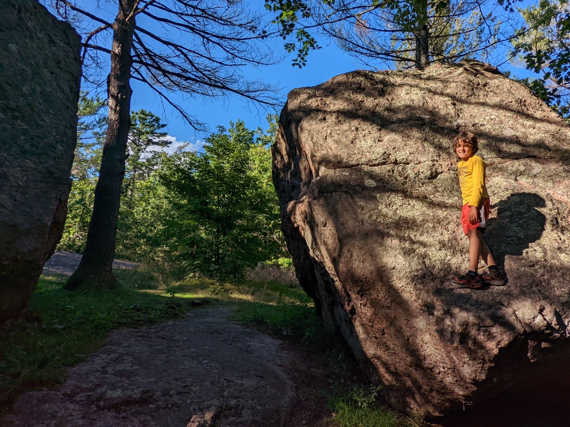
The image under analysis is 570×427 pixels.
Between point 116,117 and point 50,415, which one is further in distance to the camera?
point 116,117

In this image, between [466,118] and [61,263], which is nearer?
[466,118]

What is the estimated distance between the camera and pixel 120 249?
22.4 meters

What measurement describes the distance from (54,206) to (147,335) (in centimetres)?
215

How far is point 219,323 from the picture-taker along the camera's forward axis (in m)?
6.23

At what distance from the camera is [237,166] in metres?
12.0

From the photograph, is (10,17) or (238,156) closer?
(10,17)

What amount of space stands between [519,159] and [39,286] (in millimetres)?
8731

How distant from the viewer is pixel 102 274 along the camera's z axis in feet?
25.7

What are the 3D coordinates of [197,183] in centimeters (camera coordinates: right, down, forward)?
(-288, -101, 1190)

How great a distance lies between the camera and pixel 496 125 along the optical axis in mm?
4523

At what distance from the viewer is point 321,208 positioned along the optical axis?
13.4 ft

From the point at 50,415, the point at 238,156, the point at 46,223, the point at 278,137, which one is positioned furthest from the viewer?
the point at 238,156

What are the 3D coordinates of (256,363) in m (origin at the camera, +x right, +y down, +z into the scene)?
(-0.35, 1.94, 4.52)

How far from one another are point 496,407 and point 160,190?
24.4 meters

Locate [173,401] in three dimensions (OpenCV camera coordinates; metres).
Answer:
(-1.03, 1.78, 3.37)

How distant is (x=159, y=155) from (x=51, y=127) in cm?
3349

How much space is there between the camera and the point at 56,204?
13.8 ft

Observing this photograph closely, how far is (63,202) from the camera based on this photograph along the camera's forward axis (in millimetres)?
4505

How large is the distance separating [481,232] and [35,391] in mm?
4325

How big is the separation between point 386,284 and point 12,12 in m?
5.23

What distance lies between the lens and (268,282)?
12.4 meters

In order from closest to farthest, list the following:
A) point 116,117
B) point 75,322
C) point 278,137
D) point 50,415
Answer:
1. point 50,415
2. point 75,322
3. point 278,137
4. point 116,117
